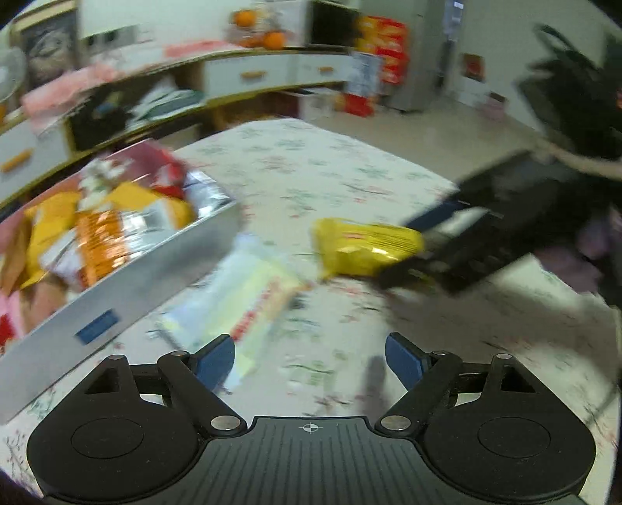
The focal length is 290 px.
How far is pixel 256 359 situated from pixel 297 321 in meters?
0.036

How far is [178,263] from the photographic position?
17.2 centimetres

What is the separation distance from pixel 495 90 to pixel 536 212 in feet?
11.813

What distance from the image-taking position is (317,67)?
1.226 m

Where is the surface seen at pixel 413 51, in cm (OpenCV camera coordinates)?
(64.3, -136.7, 137.5)

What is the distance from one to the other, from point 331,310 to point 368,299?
29 millimetres

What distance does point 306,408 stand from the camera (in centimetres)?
14.1

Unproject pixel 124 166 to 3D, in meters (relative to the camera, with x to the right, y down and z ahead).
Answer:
(-0.172, -0.093, 0.214)

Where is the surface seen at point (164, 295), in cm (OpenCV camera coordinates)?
(-9.8, 1.8, 17.5)

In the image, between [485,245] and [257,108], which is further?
[257,108]

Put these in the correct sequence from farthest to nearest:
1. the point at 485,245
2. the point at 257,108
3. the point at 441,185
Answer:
the point at 257,108 → the point at 441,185 → the point at 485,245

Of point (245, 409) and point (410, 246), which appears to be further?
point (410, 246)

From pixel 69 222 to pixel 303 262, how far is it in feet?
0.673

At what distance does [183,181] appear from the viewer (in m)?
0.202

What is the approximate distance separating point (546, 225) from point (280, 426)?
5.52 inches

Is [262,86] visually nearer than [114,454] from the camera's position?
No

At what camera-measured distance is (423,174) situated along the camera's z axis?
1.149 ft

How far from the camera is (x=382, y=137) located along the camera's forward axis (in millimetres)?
1343

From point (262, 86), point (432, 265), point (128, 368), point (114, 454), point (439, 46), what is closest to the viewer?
point (114, 454)

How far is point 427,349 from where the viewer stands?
171 mm

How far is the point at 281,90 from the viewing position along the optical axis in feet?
4.248

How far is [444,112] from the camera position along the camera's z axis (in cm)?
211.2

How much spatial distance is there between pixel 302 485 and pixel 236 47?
126.2cm
